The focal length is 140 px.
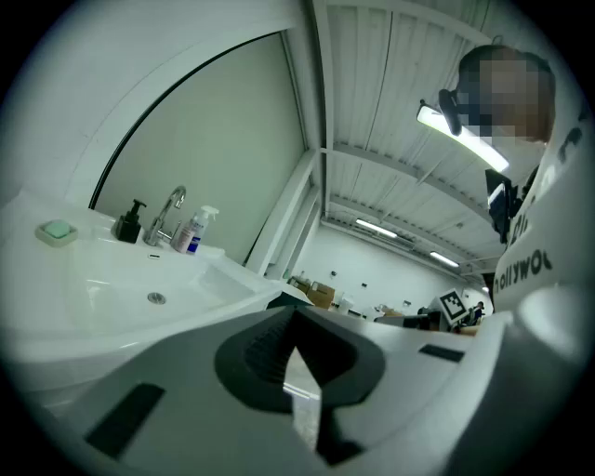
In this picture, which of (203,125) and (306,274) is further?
(306,274)

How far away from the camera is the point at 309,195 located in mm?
2791

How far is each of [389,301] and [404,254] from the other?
149.7 centimetres

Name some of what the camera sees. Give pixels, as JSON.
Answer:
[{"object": "basin", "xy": [139, 288]}]

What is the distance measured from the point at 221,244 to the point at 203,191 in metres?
0.516

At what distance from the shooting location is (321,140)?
5.952 feet

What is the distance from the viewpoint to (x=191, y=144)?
56.7 centimetres

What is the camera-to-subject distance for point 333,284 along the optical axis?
3.811m

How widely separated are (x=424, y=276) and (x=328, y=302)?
137.90 inches

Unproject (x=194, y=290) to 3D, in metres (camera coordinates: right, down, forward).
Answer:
(-0.454, 0.236, 0.532)

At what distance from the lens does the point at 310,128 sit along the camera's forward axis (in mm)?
1557

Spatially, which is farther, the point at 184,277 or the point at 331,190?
the point at 331,190

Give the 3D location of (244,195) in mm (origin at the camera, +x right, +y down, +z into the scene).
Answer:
(-455, -377, 1174)

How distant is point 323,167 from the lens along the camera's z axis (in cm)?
244.3

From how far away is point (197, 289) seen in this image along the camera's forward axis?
553 millimetres

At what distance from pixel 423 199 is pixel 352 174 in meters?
1.404

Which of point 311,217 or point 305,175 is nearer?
point 305,175

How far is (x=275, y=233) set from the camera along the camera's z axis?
1704 millimetres
